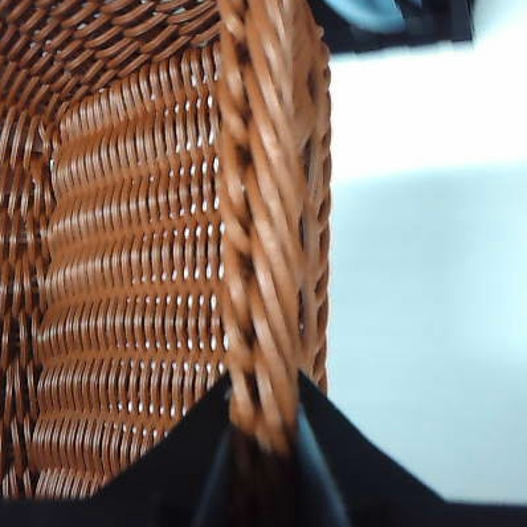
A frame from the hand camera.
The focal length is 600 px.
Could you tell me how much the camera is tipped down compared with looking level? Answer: 50°
